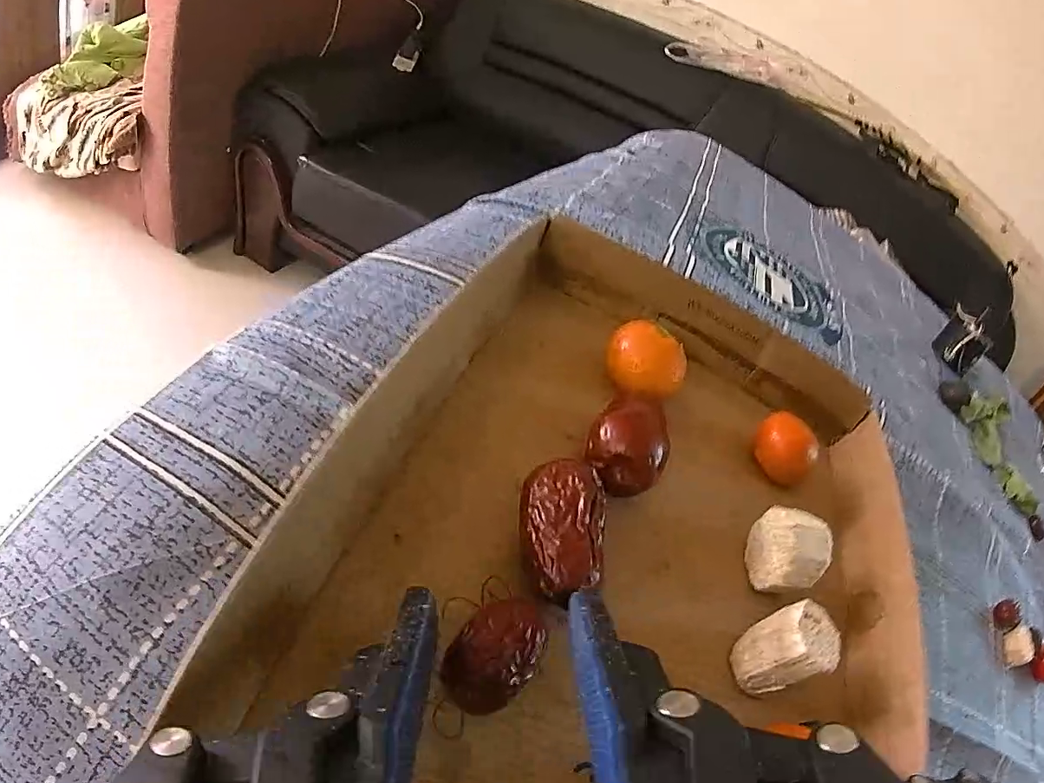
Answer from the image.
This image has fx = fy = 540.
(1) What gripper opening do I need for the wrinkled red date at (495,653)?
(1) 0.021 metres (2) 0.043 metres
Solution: 1
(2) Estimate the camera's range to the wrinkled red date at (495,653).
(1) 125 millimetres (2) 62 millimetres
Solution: 1
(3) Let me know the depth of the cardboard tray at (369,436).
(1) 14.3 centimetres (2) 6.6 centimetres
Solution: 1
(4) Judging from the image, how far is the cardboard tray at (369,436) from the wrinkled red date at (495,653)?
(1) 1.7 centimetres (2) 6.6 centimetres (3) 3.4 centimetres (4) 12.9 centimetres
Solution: 2
